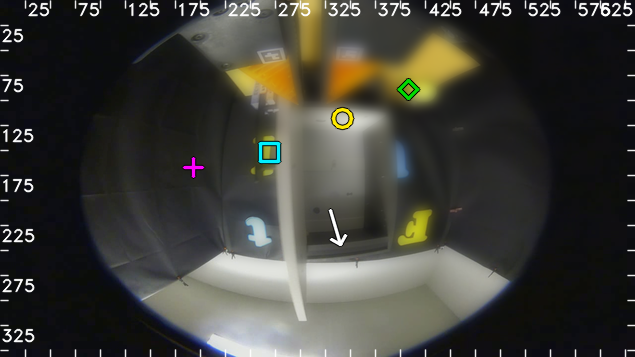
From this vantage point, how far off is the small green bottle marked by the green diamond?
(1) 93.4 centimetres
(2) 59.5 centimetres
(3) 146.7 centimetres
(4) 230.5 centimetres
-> (2) 59.5 centimetres
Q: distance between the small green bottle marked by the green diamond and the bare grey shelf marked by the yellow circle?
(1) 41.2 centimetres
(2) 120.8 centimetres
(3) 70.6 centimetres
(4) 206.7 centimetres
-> (1) 41.2 centimetres
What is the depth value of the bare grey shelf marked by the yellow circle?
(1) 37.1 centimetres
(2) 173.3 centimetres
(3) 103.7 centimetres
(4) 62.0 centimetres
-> (4) 62.0 centimetres
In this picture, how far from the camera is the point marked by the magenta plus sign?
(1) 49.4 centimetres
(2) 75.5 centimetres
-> (2) 75.5 centimetres
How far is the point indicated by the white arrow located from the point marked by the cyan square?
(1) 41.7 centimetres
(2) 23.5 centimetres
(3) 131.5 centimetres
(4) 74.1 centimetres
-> (4) 74.1 centimetres
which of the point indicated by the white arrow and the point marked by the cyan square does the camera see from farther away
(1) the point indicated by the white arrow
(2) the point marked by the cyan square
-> (2) the point marked by the cyan square
